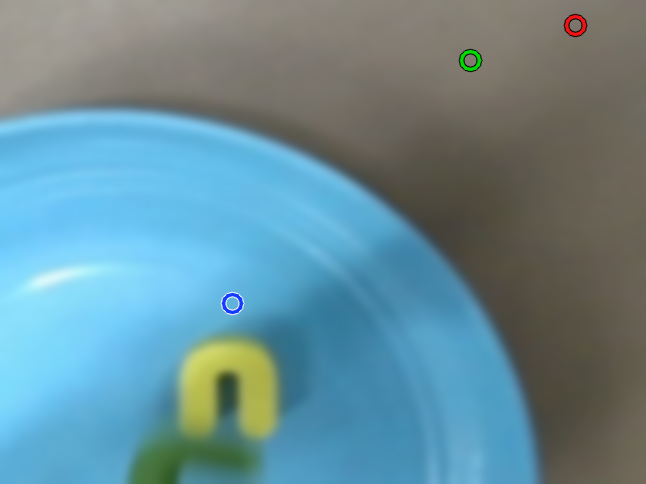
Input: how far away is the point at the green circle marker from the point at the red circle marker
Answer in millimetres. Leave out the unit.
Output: 26
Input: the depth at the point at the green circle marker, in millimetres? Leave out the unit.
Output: 220
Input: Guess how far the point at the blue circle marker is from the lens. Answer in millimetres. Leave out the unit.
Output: 222
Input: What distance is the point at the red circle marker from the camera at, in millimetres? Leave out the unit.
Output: 221
